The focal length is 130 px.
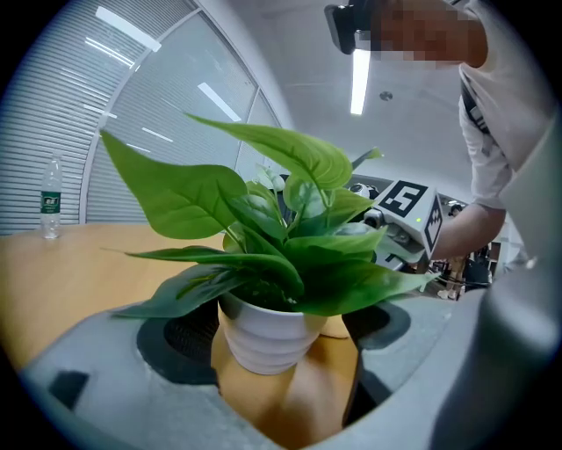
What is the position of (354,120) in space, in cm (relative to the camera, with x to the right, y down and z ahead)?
(163.7, -233.4, 236.1)

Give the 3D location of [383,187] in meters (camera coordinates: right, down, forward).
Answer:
(2.268, -0.798, 2.515)

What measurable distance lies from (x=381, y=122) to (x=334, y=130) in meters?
1.111

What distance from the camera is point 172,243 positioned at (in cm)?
36.1

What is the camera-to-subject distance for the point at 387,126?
199.9cm

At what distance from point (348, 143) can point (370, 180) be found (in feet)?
3.410

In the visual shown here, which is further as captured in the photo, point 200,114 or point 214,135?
point 214,135

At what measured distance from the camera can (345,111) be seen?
226.8cm

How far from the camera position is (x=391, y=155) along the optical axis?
2.349 meters

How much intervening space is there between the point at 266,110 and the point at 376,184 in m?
2.714

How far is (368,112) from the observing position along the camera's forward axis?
6.481 feet

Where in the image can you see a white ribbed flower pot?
[264,338]

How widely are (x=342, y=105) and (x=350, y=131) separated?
25.44 inches

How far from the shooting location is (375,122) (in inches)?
82.81

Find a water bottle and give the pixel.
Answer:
[50,198]

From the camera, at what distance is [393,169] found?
2.400 meters

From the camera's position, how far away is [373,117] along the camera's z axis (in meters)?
2.001
